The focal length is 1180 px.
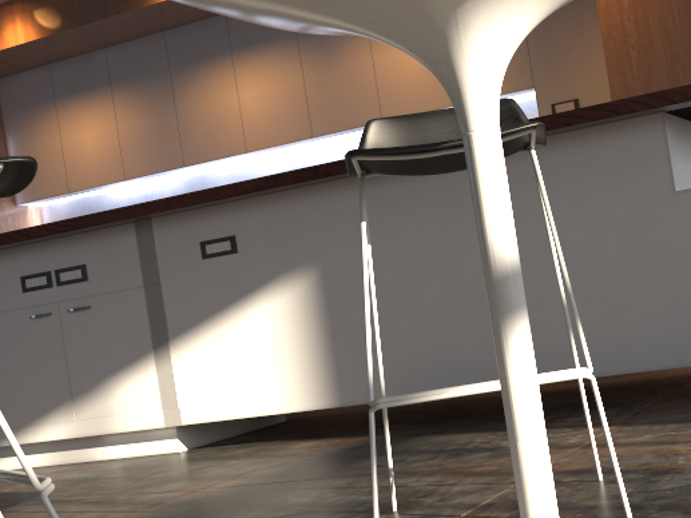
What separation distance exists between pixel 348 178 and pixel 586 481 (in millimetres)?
1938

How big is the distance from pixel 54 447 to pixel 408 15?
384 centimetres

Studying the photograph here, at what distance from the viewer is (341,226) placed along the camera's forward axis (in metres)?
4.22

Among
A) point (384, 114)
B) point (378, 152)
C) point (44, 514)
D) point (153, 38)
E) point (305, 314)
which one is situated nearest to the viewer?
point (378, 152)

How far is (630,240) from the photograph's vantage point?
146 inches

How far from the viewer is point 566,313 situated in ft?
7.86

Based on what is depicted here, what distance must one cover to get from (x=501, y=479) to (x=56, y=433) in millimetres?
2671

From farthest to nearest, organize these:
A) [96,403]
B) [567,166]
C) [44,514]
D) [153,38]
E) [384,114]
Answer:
[153,38] → [384,114] → [96,403] → [567,166] → [44,514]

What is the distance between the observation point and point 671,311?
12.0ft

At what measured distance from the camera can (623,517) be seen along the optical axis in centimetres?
206

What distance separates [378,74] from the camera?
710cm

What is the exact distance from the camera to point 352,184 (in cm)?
419

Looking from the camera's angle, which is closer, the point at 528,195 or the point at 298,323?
the point at 528,195

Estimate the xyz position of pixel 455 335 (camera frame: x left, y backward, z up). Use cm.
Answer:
(-38, -403, -26)

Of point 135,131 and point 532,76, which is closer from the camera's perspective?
point 532,76

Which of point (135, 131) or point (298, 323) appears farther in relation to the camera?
point (135, 131)

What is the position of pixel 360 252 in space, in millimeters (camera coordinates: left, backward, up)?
(-53, -4191, 21)

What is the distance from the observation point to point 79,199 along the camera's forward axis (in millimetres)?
8522

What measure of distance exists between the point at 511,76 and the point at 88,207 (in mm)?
3335

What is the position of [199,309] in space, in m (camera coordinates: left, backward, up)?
(0.55, -4.53, -0.19)

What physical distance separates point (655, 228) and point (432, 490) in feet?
4.57

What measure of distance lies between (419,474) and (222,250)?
1702mm

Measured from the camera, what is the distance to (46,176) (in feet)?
27.4
